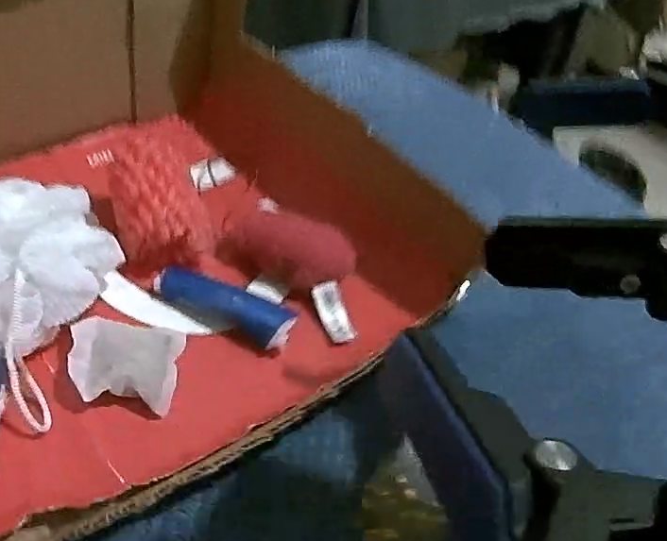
Operator: How far does the camera sit from the spot at pixel (201, 80)?
a: 43.1 centimeters
b: 22.0 centimeters
Robot: a
Operator: Are the camera and the spot at pixel (228, 482) less than 50 centimeters apart?
a: No
b: Yes
Robot: b
Operator: Now find how far the spot at pixel (646, 96) is from the spot at pixel (482, 229).
a: 3.1 centimeters
b: 6.3 centimeters
c: 26.3 centimeters
d: 12.8 centimeters
Robot: d
Operator: Camera-to-spot at pixel (612, 5) range?
a: 208.7 centimeters
b: 104.3 centimeters
Robot: a
Operator: Need depth of the spot at pixel (576, 7) from the camera.
a: 160.0 centimeters
b: 95.7 centimeters
c: 57.3 centimeters
Robot: a
Operator: By how much does the camera's distance to the spot at pixel (327, 53) exceed its distance to the spot at pixel (482, 229)?
a: 10.0 centimeters
b: 16.5 centimeters
c: 27.3 centimeters
Robot: c
Operator: How much distance separates the camera from the spot at pixel (646, 96)?
a: 12.7 centimeters
b: 19.2 centimeters
c: 43.7 centimeters
d: 29.0 centimeters
Robot: b
Operator: How far is the spot at pixel (327, 53) to the spot at pixel (612, 5)?
a: 211.4 centimeters
b: 362.1 centimeters
Robot: a
